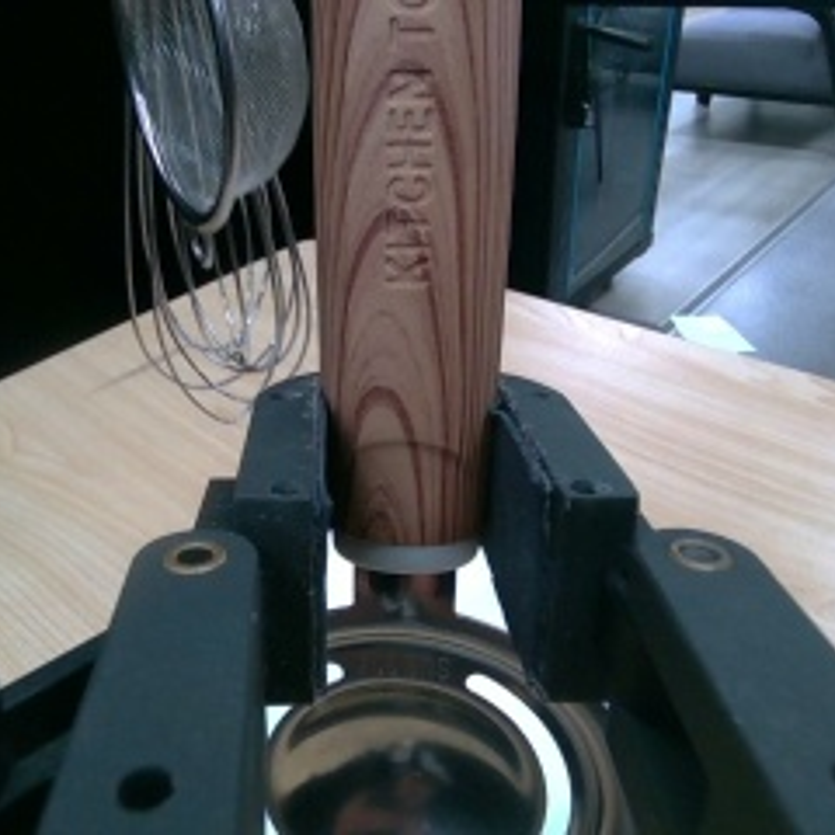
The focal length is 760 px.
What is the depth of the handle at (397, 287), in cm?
9.5
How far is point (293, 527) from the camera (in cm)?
7.6
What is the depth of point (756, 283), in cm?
196.4
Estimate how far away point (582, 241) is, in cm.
181.0
